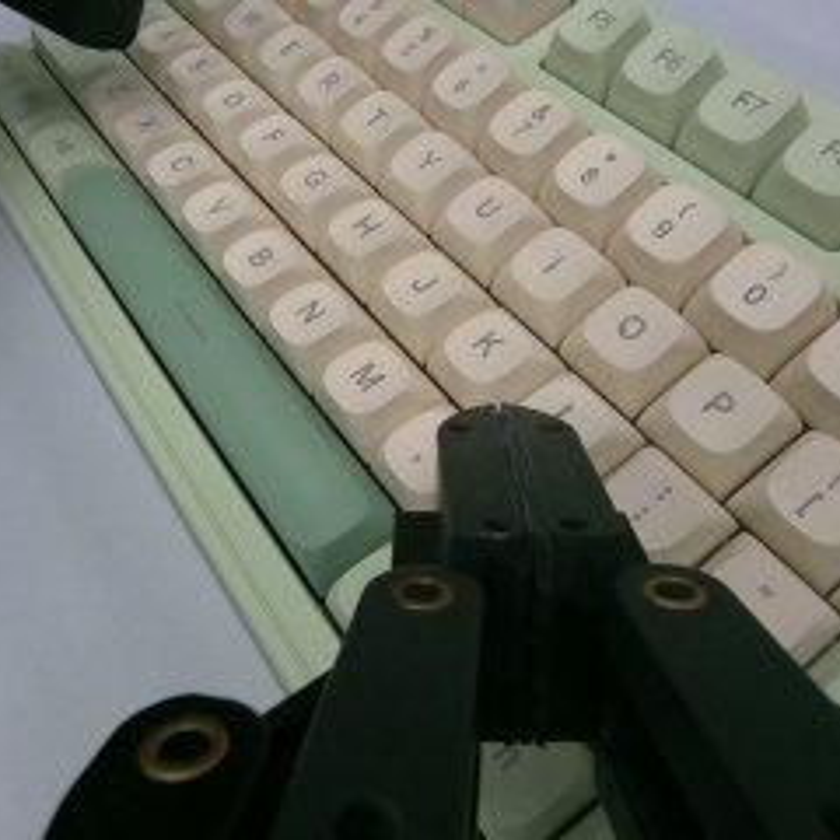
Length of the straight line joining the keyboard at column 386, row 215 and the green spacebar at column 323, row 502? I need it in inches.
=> ~2.4 in.
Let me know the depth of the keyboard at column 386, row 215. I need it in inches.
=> ~5.8 in.
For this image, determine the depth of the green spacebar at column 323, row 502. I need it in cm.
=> ~12.1 cm.
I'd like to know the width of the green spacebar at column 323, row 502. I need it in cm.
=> ~1.6 cm.
